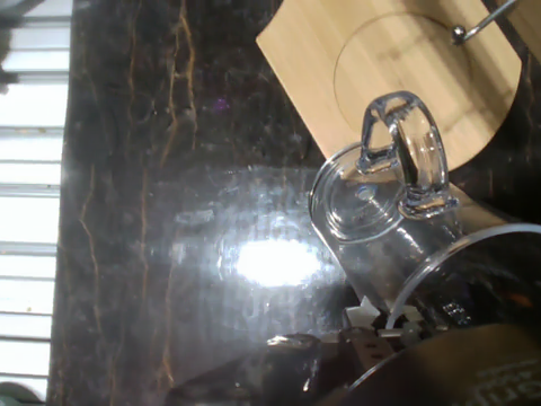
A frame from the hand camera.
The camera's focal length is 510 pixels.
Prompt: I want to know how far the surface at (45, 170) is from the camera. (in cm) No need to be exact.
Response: 40 cm.

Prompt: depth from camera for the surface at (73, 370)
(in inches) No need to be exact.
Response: 15 in.

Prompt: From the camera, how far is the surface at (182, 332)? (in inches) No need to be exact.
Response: 15 in.

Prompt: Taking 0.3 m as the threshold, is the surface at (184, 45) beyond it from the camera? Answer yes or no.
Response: Yes.

